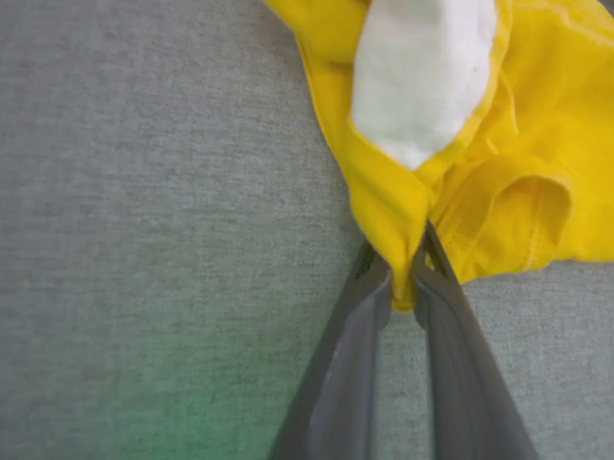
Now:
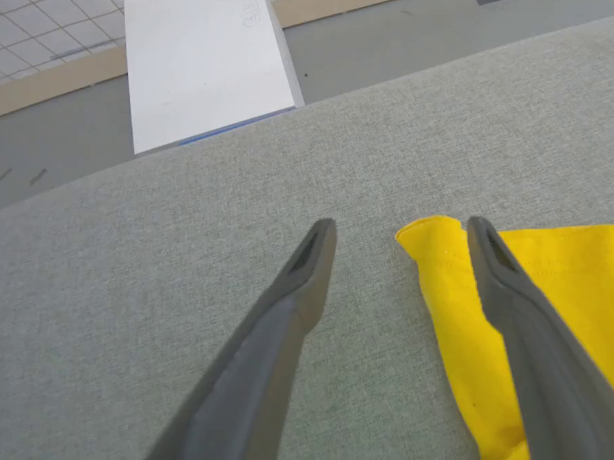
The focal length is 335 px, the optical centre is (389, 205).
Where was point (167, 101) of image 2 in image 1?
out of view
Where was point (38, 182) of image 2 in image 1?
out of view
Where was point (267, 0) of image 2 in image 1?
out of view
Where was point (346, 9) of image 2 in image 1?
out of view
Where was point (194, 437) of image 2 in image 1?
on the gripper
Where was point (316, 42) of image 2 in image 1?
out of view
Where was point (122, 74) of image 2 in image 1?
out of view
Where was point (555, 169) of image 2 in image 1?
out of view
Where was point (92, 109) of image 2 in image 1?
out of view
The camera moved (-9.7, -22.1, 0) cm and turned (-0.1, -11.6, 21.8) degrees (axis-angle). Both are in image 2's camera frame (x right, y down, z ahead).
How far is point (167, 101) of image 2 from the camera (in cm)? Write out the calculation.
Match in image 1: out of view, so can't triangulate
Depth by eye ≈ 45.8 cm
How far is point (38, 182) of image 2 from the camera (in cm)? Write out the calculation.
Match in image 1: out of view, so can't triangulate
Depth by eye ≈ 59.2 cm
